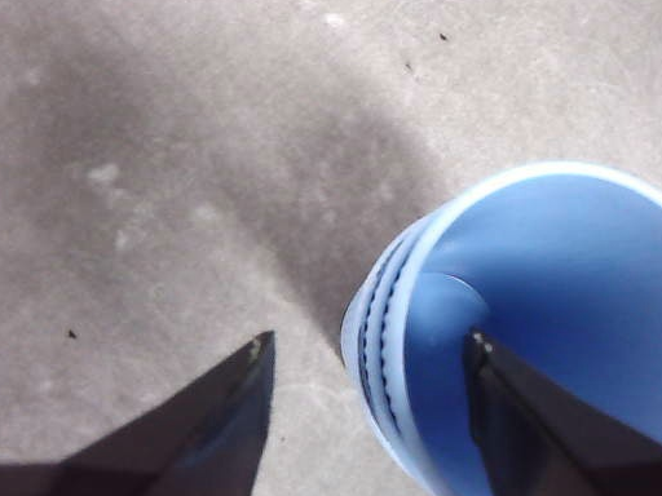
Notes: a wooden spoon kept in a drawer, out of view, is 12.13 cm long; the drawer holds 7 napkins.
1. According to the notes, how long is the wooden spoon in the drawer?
The notes say the wooden spoon is 12.13 cm long.
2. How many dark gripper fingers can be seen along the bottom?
Two
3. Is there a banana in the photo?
No, there isn't.
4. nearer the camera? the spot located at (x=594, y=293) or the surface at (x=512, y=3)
spot located at (x=594, y=293)
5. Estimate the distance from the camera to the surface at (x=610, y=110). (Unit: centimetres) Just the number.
29.9
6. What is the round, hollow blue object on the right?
A cup
